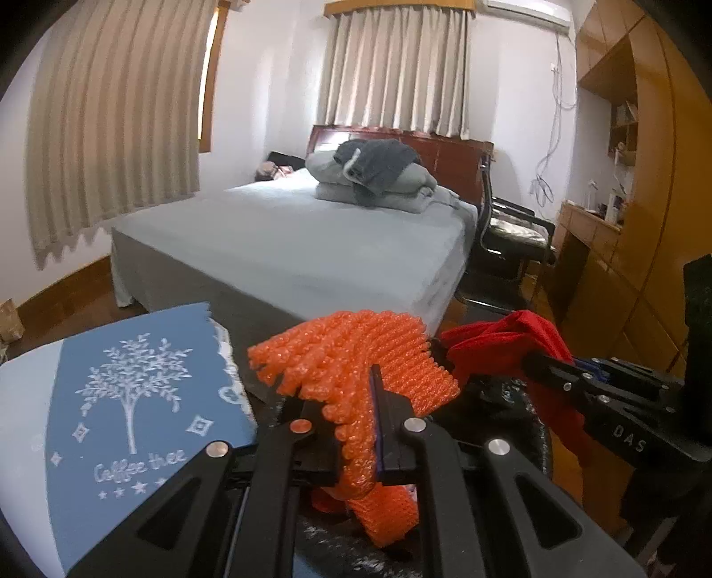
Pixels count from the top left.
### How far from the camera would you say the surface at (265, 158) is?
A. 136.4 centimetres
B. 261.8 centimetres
B. 261.8 centimetres

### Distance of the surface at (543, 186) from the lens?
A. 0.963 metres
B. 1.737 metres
B. 1.737 metres

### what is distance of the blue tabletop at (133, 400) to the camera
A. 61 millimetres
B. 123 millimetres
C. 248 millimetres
C. 248 millimetres

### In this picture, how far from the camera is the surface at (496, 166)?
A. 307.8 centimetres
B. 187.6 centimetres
B. 187.6 centimetres

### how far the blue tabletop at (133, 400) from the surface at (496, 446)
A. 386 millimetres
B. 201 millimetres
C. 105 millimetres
A. 386 millimetres

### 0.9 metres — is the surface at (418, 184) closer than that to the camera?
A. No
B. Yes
A. No

